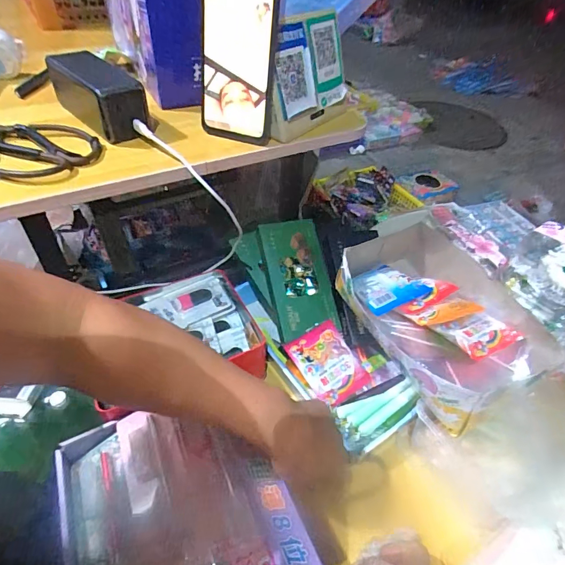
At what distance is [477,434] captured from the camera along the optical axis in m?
0.441

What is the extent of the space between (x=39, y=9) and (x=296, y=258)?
585 millimetres

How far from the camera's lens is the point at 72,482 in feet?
1.285

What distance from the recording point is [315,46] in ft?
1.428

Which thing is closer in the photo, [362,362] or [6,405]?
[362,362]

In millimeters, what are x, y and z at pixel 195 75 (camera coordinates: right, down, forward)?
(-101, -242, 464)

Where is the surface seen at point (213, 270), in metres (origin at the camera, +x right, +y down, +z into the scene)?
(-0.097, -0.017, 0.562)

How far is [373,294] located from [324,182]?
48.93 inches

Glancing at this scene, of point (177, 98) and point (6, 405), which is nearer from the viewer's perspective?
point (177, 98)

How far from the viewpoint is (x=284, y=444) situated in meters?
0.336

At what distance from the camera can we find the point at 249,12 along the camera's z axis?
1.198 feet

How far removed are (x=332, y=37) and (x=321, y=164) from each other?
1646 millimetres

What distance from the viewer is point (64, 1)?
667 millimetres

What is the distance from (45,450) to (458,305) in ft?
2.679

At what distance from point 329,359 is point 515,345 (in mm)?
220

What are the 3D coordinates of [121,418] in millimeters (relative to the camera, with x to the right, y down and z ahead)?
(-167, 142, 418)

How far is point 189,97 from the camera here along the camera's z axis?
0.497 metres

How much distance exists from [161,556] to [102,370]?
7.17 inches

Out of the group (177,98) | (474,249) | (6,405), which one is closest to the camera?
(177,98)

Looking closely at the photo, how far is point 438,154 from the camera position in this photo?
207.8 centimetres

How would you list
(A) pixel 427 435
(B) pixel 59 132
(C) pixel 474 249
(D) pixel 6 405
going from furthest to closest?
(D) pixel 6 405 → (C) pixel 474 249 → (A) pixel 427 435 → (B) pixel 59 132

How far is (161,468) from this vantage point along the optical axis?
38.7 centimetres

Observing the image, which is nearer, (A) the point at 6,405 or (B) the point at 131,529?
(B) the point at 131,529
